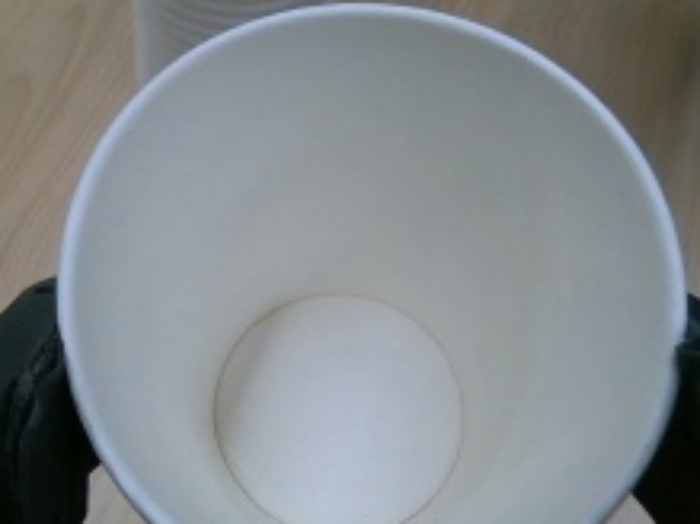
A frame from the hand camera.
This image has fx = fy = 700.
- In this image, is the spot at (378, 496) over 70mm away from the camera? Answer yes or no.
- Yes
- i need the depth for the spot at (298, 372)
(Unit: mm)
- Roughly 143mm from the viewpoint.
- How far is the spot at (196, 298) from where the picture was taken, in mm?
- Roughly 115mm.
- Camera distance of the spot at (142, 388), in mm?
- That's 90mm.
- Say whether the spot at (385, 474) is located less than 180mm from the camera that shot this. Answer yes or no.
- Yes
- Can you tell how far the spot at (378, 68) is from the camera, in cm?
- Maybe 9.8cm.
